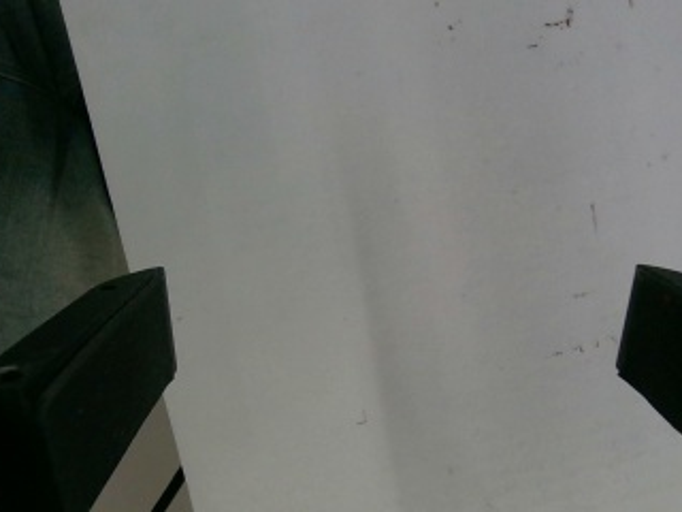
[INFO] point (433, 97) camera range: 22.9cm
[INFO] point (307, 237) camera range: 23.7cm
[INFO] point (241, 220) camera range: 23.8cm
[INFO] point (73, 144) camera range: 38.4cm
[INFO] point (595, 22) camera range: 22.2cm
